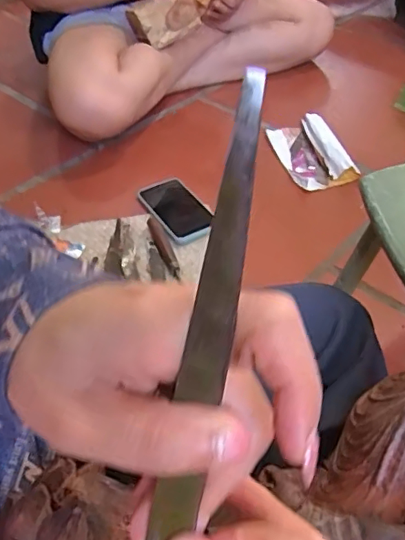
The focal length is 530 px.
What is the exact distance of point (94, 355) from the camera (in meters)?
0.162

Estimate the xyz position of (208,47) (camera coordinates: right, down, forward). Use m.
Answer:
(0.016, -0.470, 1.111)

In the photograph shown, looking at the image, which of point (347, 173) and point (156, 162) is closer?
point (347, 173)

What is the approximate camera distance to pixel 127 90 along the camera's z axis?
2.943 feet

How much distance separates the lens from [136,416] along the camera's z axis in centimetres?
15.9

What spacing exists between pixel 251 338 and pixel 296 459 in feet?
0.116

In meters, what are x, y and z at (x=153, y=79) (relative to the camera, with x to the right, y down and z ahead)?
(-0.082, -0.337, 0.941)

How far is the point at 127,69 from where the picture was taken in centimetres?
91.5

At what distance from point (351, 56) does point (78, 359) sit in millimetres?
1272

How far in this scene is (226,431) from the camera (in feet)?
0.516

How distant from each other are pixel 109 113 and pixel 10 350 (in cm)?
76.3

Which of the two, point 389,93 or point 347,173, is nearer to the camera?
point 347,173

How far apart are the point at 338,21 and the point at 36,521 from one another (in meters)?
1.432

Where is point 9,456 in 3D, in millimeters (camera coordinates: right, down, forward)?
(-118, 115, 350)

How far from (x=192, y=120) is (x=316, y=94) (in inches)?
11.45

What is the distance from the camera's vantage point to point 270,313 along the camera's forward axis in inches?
5.52

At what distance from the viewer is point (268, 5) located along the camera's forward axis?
114.2 cm

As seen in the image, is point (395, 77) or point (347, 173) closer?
point (347, 173)

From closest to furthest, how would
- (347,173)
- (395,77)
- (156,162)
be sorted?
(347,173)
(156,162)
(395,77)

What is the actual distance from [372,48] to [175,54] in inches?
19.78

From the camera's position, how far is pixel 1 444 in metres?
0.353

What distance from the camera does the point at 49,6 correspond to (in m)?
1.093

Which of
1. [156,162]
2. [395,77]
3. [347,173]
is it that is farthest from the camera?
[395,77]
